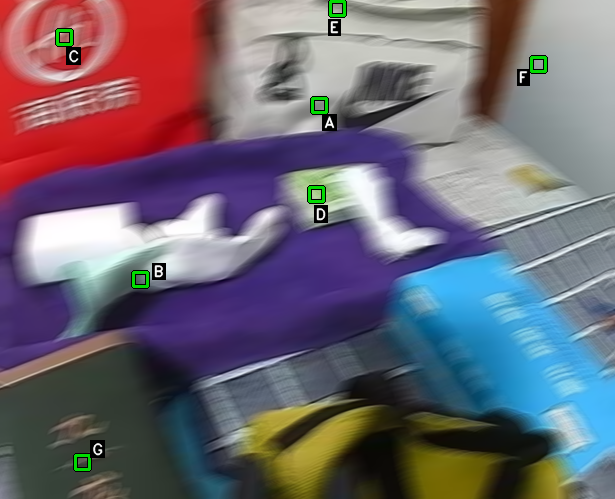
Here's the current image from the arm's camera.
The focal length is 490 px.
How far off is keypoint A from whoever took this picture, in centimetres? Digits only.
45.0

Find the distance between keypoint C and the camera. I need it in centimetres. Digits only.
32.0

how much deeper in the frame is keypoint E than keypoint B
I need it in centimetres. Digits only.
15.4

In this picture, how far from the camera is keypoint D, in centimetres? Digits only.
38.7

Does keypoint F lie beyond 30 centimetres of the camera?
Yes.

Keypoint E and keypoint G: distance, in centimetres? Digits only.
44.0

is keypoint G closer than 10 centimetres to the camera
No.

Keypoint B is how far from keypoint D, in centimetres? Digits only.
16.2

